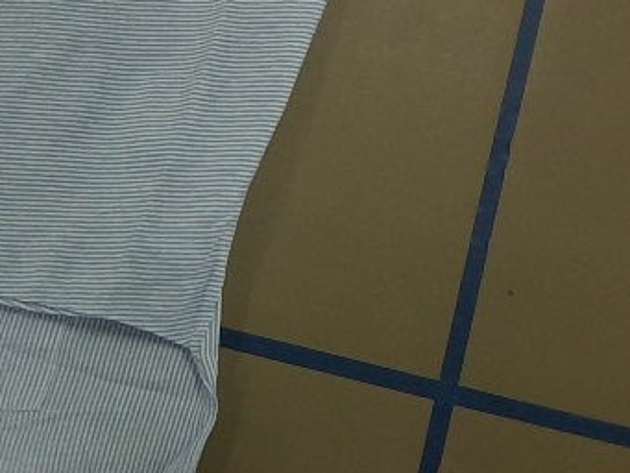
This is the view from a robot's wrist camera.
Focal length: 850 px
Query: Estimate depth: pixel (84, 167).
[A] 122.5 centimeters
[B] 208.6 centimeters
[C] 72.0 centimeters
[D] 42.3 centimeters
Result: D
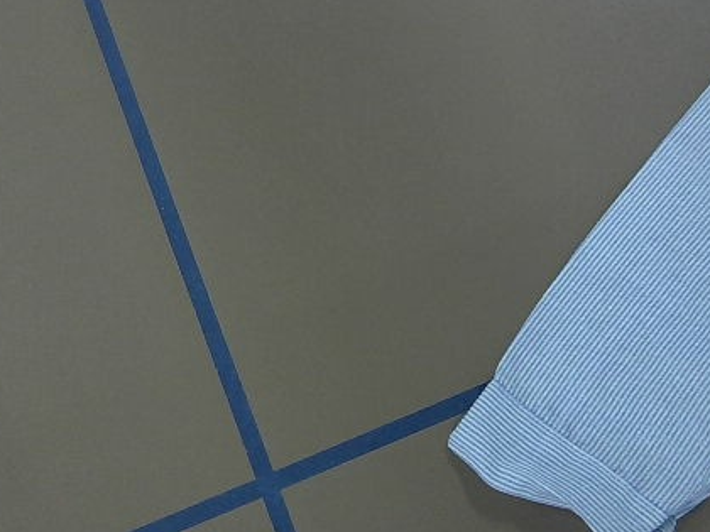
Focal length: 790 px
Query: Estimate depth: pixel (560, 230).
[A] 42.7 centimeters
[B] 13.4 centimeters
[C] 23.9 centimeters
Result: A
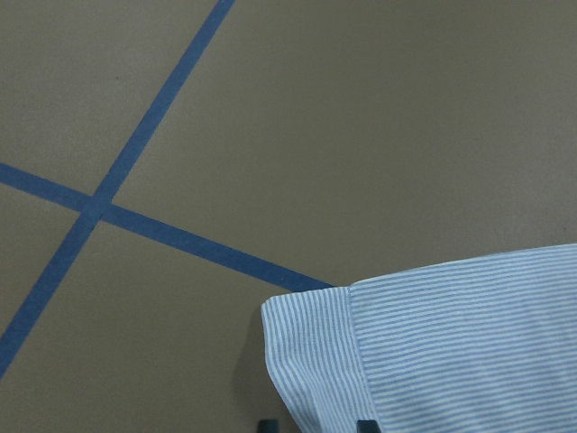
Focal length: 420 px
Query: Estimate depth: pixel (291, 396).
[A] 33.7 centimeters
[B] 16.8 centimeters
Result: B
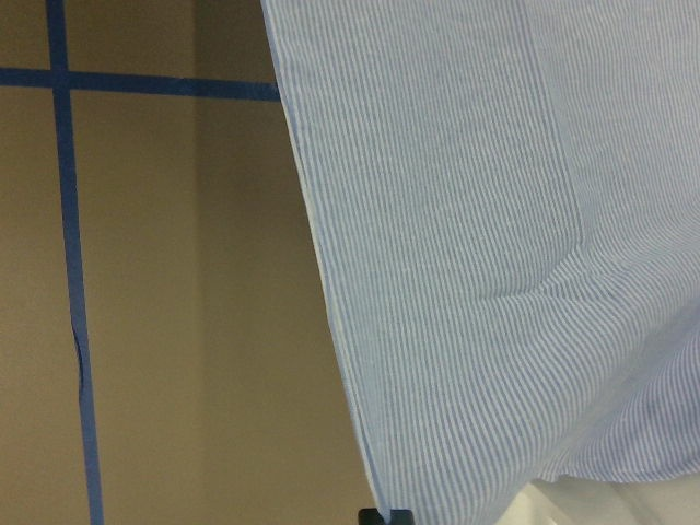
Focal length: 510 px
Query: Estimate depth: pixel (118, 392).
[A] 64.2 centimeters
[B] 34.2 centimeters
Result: B
